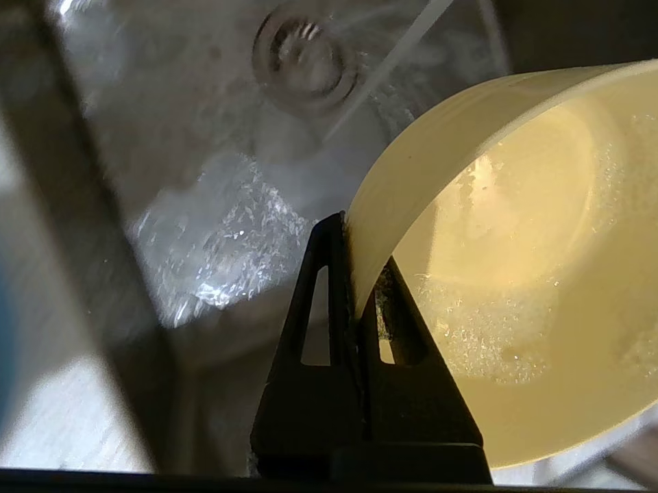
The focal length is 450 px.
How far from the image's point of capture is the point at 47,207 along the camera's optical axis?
0.24 m

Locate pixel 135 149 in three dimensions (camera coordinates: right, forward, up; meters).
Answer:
(-0.191, 0.429, 0.096)

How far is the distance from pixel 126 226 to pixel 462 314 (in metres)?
0.36

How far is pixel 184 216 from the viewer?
1.465 feet

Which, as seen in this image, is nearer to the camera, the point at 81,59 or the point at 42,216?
the point at 42,216

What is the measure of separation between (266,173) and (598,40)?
1.135ft

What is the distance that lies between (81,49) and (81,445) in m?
0.36

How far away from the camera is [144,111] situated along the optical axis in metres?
0.43

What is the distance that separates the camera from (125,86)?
0.42 metres

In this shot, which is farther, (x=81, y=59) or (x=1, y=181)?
(x=81, y=59)

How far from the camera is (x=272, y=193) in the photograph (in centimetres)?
47.5

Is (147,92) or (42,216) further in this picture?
(147,92)

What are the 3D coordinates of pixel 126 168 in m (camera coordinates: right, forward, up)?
(-0.199, 0.426, 0.077)

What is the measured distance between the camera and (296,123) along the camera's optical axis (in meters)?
0.48

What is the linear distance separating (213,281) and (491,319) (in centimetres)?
33.7

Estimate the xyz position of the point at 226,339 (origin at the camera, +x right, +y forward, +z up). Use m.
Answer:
(-0.108, 0.464, -0.098)

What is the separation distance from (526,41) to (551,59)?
0.129 feet

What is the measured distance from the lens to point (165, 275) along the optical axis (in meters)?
0.44

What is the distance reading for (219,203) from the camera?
0.46 m

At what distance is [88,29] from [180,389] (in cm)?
35.8

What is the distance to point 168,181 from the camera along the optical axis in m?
0.44
